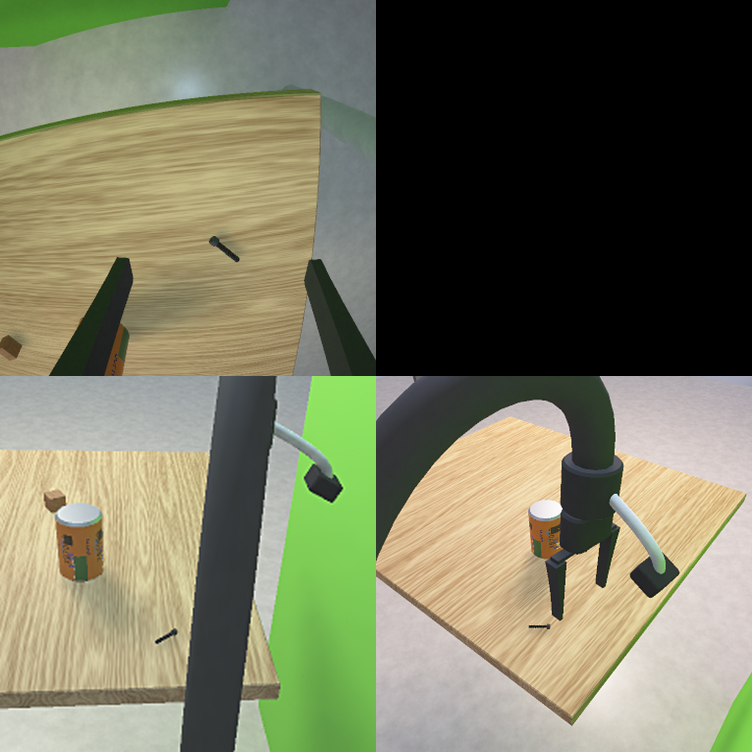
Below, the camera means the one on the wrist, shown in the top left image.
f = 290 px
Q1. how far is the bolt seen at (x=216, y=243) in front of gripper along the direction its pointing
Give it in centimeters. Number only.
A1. 11.9

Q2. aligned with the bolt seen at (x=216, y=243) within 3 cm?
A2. No.

